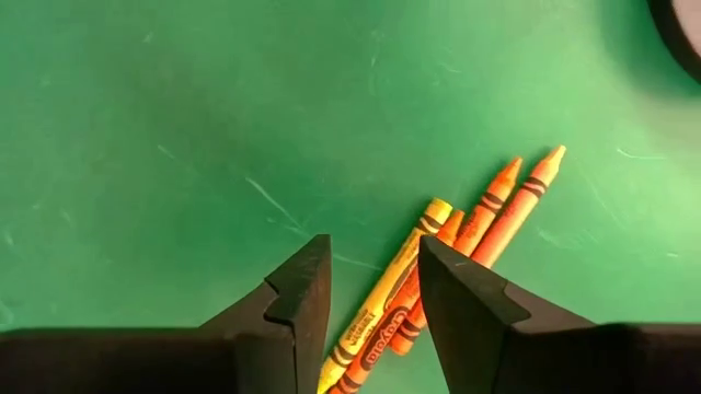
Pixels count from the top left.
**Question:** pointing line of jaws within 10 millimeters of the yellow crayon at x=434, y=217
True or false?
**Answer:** false

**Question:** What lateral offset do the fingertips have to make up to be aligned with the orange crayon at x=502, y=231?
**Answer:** right: 52 millimeters

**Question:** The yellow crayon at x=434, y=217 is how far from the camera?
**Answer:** 142 millimeters

